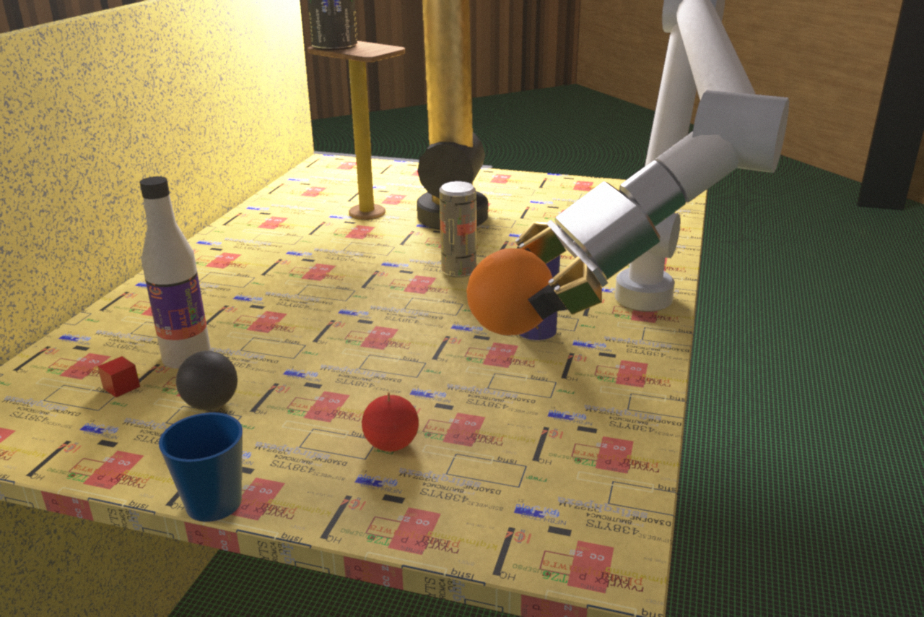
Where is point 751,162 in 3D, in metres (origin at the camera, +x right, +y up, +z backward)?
(0.239, 0.120, -0.686)

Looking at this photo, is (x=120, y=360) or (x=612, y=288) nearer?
(x=120, y=360)

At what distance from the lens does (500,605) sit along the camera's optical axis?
71.6 cm

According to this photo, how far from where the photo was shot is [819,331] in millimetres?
2357

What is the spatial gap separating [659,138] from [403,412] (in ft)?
1.701

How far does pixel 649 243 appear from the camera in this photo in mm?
678

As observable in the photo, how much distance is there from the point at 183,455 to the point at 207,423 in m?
0.037

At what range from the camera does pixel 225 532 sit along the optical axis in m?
0.776

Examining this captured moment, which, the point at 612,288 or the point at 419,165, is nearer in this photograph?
the point at 612,288

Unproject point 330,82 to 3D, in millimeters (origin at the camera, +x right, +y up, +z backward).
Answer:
(-688, 1189, -4375)

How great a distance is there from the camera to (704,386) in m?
2.114

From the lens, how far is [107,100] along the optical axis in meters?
1.166

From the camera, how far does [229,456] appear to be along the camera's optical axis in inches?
29.61

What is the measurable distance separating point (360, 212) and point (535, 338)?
0.525m

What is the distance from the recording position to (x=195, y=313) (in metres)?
1.005

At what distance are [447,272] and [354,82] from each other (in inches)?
14.56

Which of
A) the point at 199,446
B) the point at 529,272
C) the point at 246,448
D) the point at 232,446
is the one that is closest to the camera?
the point at 529,272
